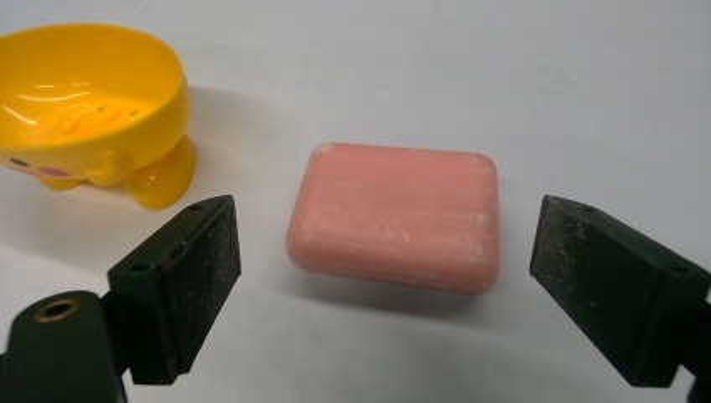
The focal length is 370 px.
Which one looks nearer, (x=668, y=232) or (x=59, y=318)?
(x=59, y=318)

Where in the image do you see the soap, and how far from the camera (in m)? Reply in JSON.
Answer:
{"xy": [394, 217], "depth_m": 0.131}

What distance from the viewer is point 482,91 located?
201 mm

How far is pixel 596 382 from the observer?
0.12 metres

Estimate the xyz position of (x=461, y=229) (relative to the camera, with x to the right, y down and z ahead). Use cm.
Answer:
(3.7, 1.0, 12.6)

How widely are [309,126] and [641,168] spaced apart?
0.531 ft

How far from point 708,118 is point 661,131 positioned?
0.03m

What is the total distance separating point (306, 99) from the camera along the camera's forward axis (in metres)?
0.21

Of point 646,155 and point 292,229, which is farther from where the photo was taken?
point 646,155

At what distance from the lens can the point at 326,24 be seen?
24.8 cm

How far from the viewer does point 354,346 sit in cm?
13.7

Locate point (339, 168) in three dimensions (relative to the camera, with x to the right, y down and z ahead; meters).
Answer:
(-0.006, -0.013, 0.144)

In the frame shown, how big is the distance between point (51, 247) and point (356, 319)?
0.15 meters

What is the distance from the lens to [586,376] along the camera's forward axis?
0.12 metres

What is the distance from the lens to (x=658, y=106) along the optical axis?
0.18 metres

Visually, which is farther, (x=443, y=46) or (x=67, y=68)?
(x=443, y=46)

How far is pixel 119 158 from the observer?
0.14m

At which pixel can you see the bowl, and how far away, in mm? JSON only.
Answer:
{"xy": [88, 108], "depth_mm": 190}
